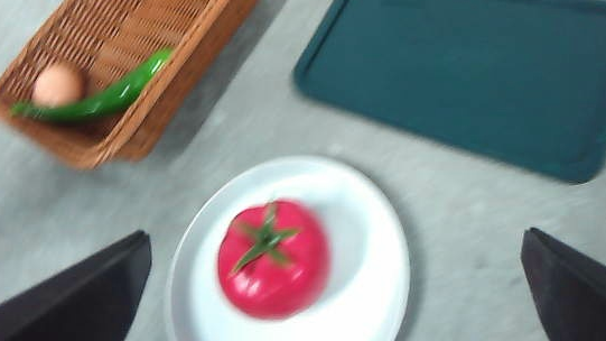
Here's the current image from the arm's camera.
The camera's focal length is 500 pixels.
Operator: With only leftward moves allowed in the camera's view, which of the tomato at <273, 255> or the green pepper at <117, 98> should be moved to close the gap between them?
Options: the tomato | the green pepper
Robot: the tomato
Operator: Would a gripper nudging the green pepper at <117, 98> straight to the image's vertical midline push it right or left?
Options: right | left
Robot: right
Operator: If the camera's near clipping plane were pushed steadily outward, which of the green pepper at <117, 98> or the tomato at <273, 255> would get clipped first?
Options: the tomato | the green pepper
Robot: the tomato
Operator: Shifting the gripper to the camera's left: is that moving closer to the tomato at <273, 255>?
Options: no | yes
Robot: yes
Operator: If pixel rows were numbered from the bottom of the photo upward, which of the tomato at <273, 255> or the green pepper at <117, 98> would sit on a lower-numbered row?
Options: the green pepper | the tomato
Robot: the tomato
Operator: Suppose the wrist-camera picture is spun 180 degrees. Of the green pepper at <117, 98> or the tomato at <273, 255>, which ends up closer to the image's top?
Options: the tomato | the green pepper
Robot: the tomato
